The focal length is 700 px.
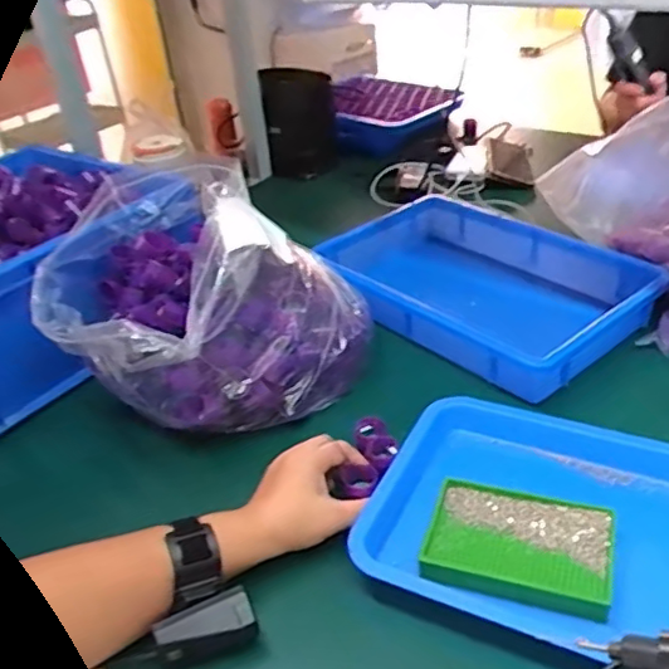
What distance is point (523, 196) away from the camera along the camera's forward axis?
1.146 metres

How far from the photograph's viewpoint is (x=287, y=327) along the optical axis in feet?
2.160

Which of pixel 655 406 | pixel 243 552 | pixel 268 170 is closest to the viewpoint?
pixel 243 552

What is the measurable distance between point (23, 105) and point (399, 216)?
4.932ft

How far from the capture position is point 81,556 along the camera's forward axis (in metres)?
0.492

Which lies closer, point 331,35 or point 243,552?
point 243,552

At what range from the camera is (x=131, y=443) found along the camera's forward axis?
28.43 inches

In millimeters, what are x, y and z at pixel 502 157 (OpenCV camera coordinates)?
(313, -330, 1299)

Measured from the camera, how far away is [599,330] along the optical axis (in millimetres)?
709

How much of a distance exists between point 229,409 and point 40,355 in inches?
8.15

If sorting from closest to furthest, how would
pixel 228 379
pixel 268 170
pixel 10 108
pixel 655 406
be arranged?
pixel 228 379 < pixel 655 406 < pixel 268 170 < pixel 10 108

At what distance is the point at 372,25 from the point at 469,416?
1915 millimetres

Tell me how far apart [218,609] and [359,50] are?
2.194 metres

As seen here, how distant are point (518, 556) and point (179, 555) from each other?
0.829 ft

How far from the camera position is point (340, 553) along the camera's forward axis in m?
0.550

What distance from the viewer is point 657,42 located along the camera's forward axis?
1226 mm

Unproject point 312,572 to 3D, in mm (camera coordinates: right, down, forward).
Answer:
(-17, 187, 546)

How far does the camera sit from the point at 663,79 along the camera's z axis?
1.107 metres

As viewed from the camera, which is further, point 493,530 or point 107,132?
point 107,132

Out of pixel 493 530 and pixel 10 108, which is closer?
pixel 493 530

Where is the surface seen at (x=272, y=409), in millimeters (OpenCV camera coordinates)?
(-61, 73, 679)

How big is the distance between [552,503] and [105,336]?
39.5 cm

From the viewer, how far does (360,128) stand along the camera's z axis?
4.212ft
